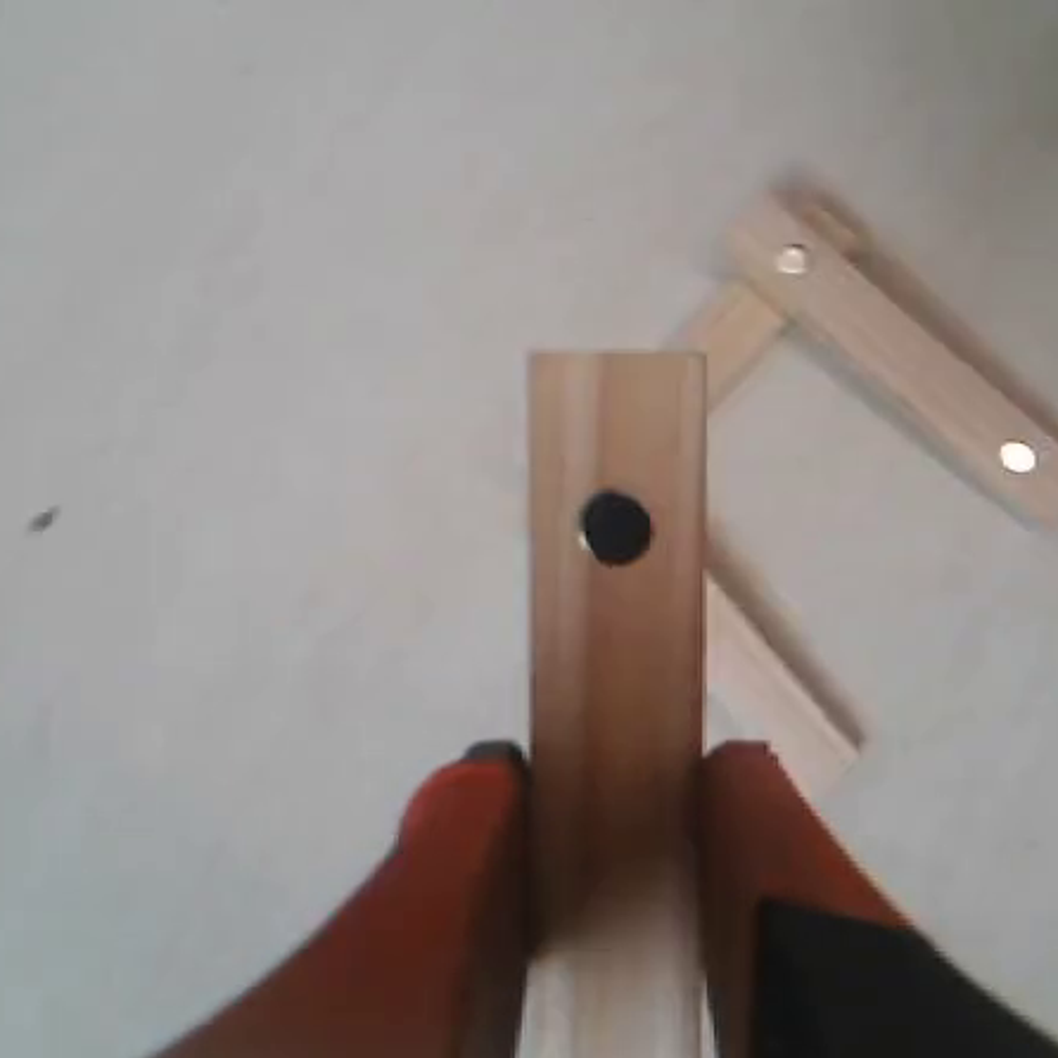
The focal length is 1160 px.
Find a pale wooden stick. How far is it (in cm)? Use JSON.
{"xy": [620, 421], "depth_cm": 10.5}
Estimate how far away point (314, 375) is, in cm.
29.8
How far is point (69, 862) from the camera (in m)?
0.277
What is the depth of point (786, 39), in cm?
31.1
